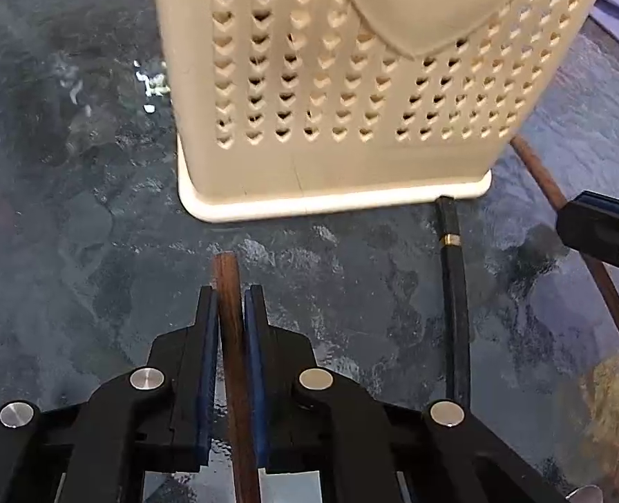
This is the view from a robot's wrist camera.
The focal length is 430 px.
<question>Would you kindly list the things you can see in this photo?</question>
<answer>Cream perforated container, brown sticks, black stick with gold band, black gripper, dark mottled surface, pale crumbs</answer>
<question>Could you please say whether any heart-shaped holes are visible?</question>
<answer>Yes, there are rows of heart-shaped holes in view.</answer>
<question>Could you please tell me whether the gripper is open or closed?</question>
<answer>It is closed around a thin brown stick.</answer>
<question>How far away does the brown wooden chopstick @ (242, 448) sit from the point where this was shot (millimeters)?</question>
<answer>112 mm</answer>
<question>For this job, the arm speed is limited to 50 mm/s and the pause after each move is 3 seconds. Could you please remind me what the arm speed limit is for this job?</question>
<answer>50 mm/s</answer>
